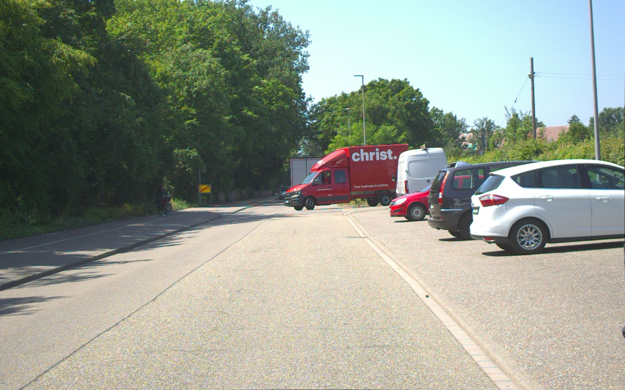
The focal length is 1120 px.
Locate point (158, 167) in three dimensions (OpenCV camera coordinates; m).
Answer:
(-7.94, -1.25, 58.19)

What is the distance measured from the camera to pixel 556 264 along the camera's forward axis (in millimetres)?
16948

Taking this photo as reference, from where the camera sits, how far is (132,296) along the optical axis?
15.2 m

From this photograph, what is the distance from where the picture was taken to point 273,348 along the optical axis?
9.94 meters

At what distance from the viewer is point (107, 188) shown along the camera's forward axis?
55670 millimetres

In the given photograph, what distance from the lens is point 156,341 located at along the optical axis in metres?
10.5

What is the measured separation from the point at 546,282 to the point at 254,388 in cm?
729

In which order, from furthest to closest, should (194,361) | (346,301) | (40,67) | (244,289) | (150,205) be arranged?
(150,205) → (40,67) → (244,289) → (346,301) → (194,361)

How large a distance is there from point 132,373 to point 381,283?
7.56 metres

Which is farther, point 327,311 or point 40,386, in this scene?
point 327,311

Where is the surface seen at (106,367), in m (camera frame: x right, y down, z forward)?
(-1.66, 1.43, 9.11)

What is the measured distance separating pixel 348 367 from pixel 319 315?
3.23m

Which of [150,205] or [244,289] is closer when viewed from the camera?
[244,289]

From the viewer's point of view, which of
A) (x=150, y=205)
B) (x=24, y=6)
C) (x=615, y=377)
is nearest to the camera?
(x=615, y=377)

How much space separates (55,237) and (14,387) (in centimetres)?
2606

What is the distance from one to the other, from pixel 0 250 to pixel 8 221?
8544 mm

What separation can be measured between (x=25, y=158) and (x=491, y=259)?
75.4 ft

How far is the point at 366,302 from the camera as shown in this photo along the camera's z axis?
1353 centimetres

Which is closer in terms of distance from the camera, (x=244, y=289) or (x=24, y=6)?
(x=244, y=289)

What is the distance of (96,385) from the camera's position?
832 centimetres

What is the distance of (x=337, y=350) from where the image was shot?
9809mm

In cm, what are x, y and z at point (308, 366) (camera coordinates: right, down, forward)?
(-2, 140, 896)

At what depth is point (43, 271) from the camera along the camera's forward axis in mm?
21084
